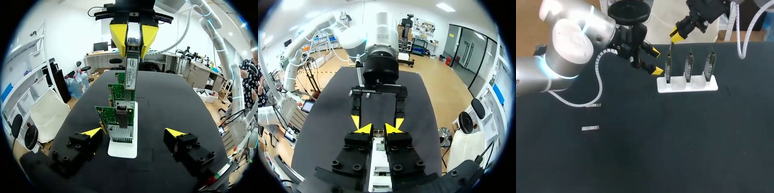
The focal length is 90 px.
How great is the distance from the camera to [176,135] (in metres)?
0.079

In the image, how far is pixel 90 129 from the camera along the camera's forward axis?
252 millimetres

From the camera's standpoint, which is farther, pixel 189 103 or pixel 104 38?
pixel 104 38

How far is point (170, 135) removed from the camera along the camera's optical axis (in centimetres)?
8.6

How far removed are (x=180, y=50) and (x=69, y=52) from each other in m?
3.077

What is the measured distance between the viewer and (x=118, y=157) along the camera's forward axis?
7.35 inches

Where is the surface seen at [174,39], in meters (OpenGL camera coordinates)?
(1.403, 1.991, -2.075)

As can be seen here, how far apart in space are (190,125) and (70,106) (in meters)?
1.914

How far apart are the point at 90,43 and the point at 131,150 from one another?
11.055 feet

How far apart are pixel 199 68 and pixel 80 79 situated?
8.395ft

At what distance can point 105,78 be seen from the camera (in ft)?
1.895

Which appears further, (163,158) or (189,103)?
(189,103)

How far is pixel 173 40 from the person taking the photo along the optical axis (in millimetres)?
2103

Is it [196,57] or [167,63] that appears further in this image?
[167,63]

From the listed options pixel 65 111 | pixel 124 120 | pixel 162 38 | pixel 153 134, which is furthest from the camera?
pixel 162 38

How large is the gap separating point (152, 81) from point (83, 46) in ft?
9.096

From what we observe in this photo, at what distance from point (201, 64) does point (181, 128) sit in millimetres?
2490

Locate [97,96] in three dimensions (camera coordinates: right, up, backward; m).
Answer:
(-0.181, 0.008, -0.401)

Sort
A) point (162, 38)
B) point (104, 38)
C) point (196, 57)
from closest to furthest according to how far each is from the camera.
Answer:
1. point (196, 57)
2. point (162, 38)
3. point (104, 38)

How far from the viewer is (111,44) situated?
2426 millimetres

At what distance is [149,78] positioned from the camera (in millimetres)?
569

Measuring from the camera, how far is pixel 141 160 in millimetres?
181

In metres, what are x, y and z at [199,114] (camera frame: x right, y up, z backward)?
(0.313, -0.077, -0.301)
